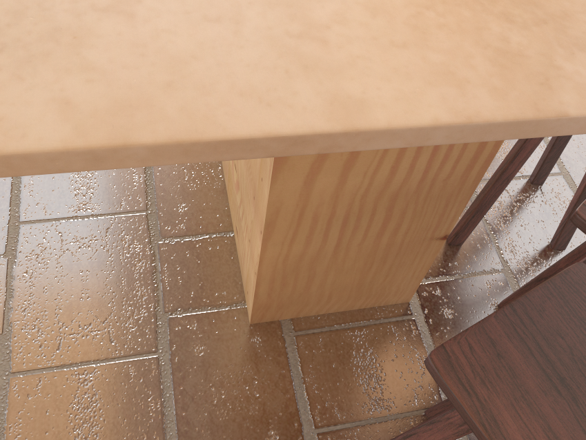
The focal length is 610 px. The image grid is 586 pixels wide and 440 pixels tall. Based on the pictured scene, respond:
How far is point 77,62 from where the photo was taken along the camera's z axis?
28.2 inches

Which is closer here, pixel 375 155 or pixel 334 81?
pixel 334 81

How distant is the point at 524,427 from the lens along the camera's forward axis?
95cm

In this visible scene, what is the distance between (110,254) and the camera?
2004mm

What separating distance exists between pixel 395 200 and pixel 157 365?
2.82 ft

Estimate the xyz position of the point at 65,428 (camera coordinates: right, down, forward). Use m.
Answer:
(-0.61, 0.56, 1.69)

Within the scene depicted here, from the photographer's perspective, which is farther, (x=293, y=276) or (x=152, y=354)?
(x=152, y=354)

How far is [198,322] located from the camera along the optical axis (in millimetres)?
1905

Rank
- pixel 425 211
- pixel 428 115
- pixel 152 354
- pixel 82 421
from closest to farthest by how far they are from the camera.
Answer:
pixel 428 115 < pixel 425 211 < pixel 82 421 < pixel 152 354

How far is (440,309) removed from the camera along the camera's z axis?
2032 millimetres

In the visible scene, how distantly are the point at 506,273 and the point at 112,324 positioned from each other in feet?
4.37

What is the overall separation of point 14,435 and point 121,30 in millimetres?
1321

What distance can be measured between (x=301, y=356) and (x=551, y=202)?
3.92ft

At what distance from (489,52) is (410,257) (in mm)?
1005

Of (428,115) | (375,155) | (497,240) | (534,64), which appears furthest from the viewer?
(497,240)

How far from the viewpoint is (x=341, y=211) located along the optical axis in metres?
1.49

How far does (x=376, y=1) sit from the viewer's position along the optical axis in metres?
0.86

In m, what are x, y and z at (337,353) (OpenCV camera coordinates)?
(0.14, 0.41, 1.90)

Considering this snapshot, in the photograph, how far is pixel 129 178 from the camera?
7.17 ft

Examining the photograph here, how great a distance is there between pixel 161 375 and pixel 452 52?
1.34 m

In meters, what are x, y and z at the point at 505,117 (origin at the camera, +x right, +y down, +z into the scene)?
(0.27, -0.13, 0.75)

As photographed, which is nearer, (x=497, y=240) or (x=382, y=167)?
(x=382, y=167)

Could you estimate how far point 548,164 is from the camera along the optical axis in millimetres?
2291
